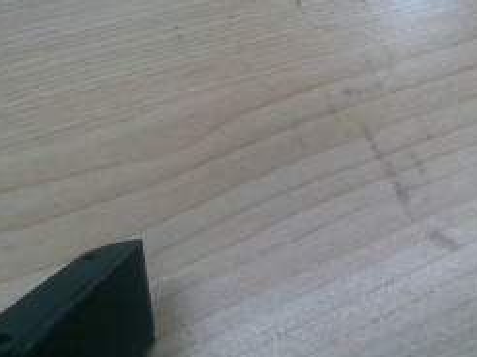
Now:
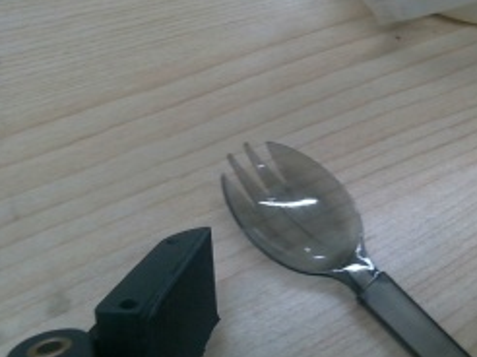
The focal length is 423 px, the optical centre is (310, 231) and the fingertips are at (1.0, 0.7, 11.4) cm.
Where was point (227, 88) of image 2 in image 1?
out of view
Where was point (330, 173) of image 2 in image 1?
out of view
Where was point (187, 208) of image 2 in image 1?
out of view
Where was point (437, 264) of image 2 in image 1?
out of view
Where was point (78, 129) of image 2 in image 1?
[460, 59]
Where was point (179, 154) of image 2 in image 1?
out of view
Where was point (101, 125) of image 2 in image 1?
out of view
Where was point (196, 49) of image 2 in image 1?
out of view
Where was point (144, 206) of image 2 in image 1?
out of view
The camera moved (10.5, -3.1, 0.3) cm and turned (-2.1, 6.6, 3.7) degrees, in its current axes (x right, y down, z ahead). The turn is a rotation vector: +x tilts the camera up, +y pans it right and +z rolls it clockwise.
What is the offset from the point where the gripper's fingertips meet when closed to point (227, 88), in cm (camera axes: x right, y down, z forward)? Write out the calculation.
In image 1: out of view, so can't triangulate
Depth ~ 15.0 cm
Right of the camera = (x - centre x) * depth / focal length = (227 - 310) * 15.0 / 423 = -2.9 cm
Down from the camera = (y - centre y) * depth / focal length = (88 - 231) * 15.0 / 423 = -5.1 cm
Offset = (right, down, depth) - fingertips = (-2.9, -5.1, 15.0) - (1.0, 0.7, 11.4) = (-3.9, -5.8, 3.6) cm
Between the fingers? no
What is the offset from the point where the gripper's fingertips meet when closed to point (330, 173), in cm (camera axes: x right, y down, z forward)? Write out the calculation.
In image 1: out of view, so can't triangulate
Depth ~ 13.8 cm
Right of the camera = (x - centre x) * depth / focal length = (330 - 310) * 13.8 / 423 = 0.7 cm
Down from the camera = (y - centre y) * depth / focal length = (173 - 231) * 13.8 / 423 = -1.9 cm
Offset = (right, down, depth) - fingertips = (0.7, -1.9, 13.8) - (1.0, 0.7, 11.4) = (-0.3, -2.6, 2.4) cm
Between the fingers? no
